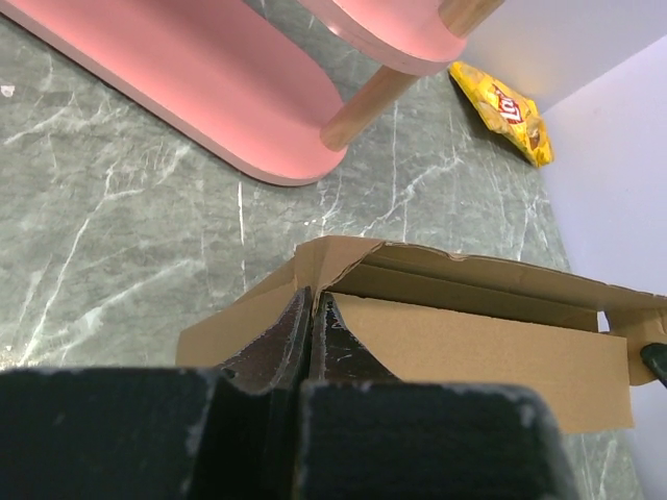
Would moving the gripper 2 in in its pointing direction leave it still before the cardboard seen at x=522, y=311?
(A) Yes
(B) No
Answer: (A) Yes
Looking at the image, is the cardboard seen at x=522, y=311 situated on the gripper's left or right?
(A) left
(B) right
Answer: (B) right
